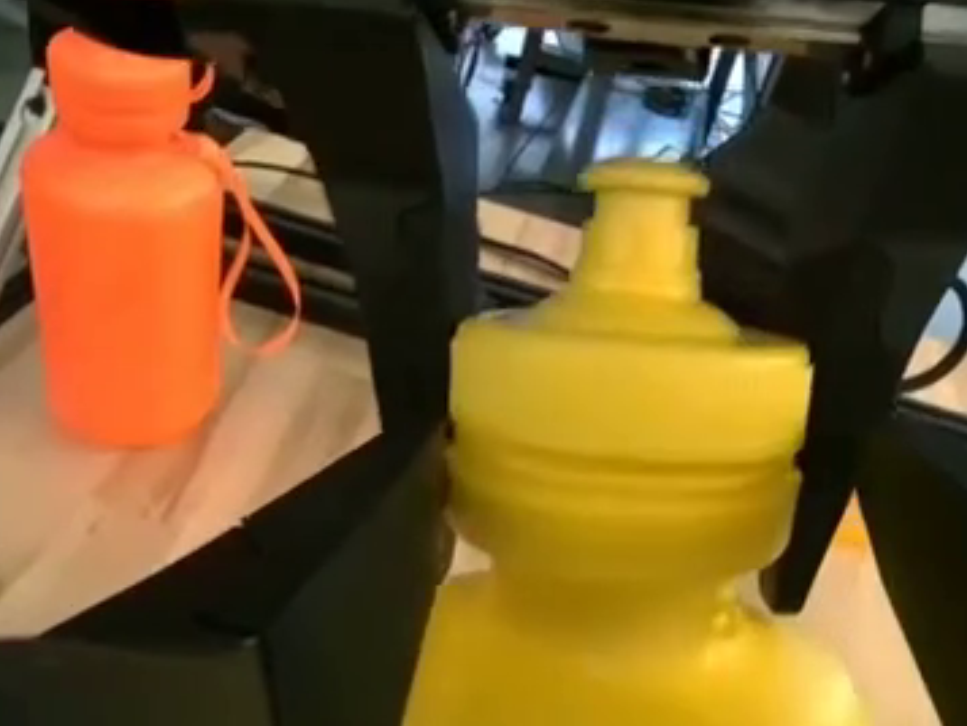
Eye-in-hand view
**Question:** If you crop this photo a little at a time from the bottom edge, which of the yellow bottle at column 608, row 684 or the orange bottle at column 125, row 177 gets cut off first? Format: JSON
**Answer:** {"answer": "the yellow bottle"}

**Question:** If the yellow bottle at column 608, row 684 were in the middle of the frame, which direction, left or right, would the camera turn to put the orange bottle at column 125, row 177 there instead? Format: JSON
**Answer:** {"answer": "left"}

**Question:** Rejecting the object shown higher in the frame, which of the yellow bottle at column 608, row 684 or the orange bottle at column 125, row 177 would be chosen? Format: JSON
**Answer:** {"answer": "the yellow bottle"}

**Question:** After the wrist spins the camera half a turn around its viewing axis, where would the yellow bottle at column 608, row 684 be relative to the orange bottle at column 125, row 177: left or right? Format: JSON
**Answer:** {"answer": "left"}

